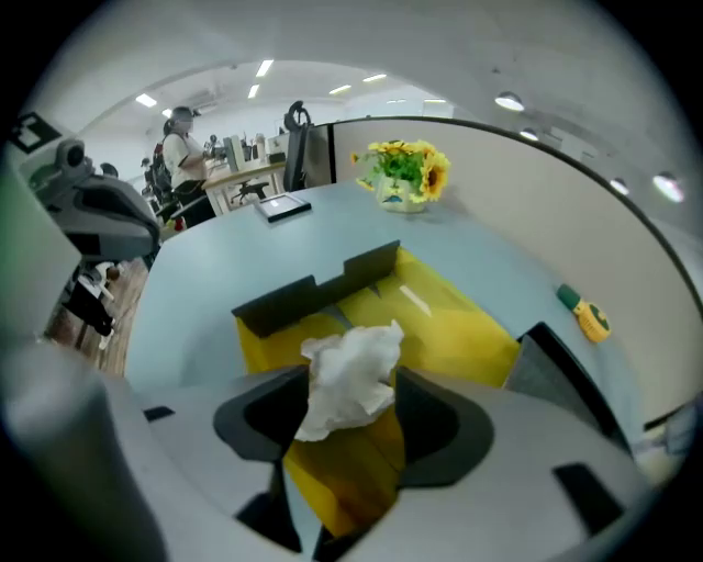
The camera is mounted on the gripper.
**Question:** How far is the crumpled white paper from where the picture was taken, in centimeters? Answer "skip" if you can't see it.
**Answer:** Around 11.1 cm

**Question:** Of the surface at (323, 154) and the open box at (461, 330), which lies nearer to the camera? Answer "skip" if you can't see it.
**Answer:** The open box at (461, 330)

